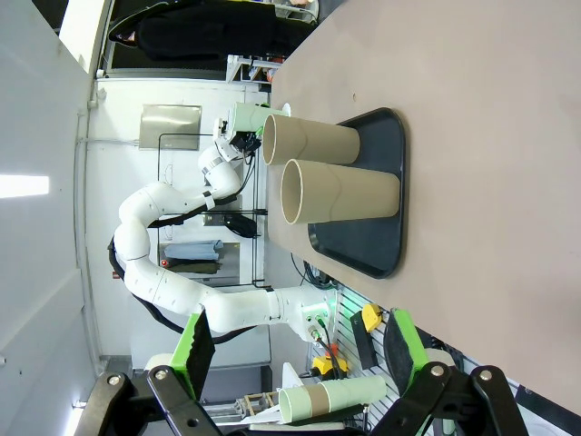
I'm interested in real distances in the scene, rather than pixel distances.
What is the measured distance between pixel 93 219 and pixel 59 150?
1.093 metres

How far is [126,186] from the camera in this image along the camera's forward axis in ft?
12.326

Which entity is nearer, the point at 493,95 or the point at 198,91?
the point at 493,95

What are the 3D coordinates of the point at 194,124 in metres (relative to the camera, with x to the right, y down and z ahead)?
(-1.237, -1.295, 3.924)

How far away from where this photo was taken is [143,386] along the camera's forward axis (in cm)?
9.0

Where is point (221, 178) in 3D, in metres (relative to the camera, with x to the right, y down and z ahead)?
(-0.239, -0.166, 1.096)

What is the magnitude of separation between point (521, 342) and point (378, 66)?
454 millimetres

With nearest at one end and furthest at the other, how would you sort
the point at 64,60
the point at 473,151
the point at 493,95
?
the point at 493,95 → the point at 473,151 → the point at 64,60

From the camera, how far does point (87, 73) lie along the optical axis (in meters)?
3.232

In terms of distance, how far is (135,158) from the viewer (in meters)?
3.759

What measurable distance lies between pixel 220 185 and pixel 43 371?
290.0 cm

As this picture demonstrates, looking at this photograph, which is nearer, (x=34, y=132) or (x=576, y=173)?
(x=576, y=173)

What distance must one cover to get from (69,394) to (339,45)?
4069 millimetres

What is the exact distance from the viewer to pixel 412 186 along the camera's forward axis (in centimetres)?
43.4

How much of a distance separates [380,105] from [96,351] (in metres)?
4.671

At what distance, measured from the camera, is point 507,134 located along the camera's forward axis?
0.279m

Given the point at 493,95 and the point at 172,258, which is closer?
the point at 493,95

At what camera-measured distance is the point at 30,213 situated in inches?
90.90

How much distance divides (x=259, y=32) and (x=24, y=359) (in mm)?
3236

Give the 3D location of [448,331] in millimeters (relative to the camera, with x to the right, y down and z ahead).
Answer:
(193, 129, 363)

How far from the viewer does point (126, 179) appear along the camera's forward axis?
12.304 ft

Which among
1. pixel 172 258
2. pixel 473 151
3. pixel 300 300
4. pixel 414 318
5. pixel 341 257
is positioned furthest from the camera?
pixel 172 258

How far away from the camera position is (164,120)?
12.514 feet
